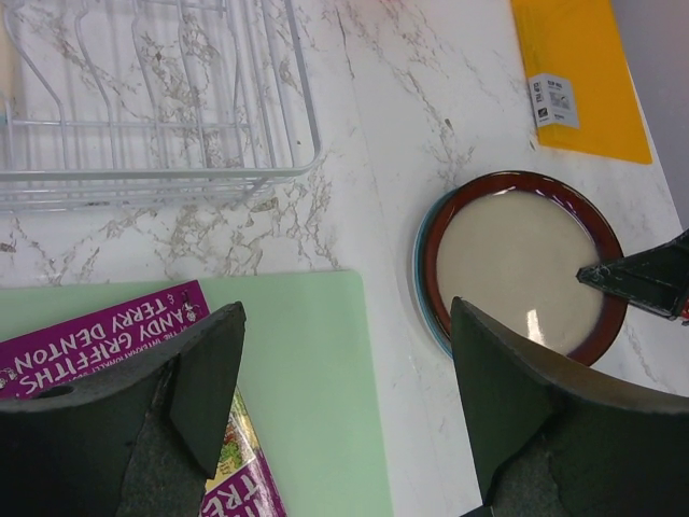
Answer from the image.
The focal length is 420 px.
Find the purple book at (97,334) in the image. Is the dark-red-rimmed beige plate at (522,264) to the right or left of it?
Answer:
right
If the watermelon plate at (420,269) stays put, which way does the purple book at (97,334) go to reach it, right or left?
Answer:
right
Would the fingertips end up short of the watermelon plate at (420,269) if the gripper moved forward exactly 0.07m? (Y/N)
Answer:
Y
